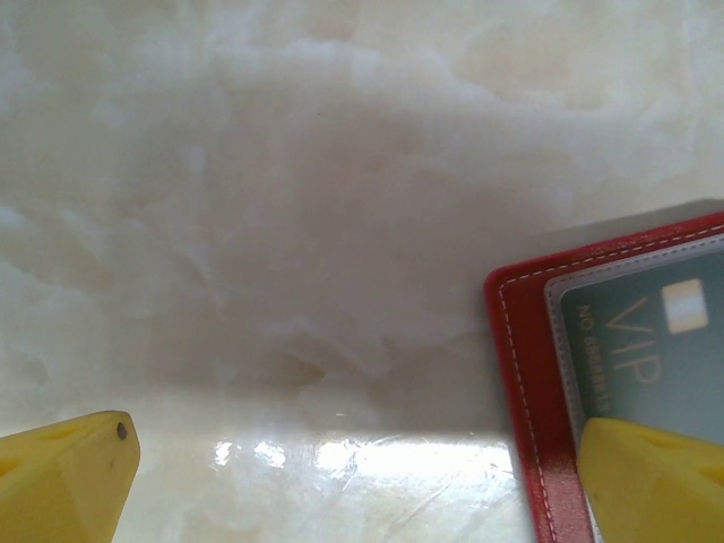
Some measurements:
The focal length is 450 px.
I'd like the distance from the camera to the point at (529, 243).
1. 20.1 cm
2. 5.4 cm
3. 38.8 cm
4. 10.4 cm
4
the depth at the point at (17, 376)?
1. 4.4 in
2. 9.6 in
1
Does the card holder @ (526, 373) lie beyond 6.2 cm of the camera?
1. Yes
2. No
1
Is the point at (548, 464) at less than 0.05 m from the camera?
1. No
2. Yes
1
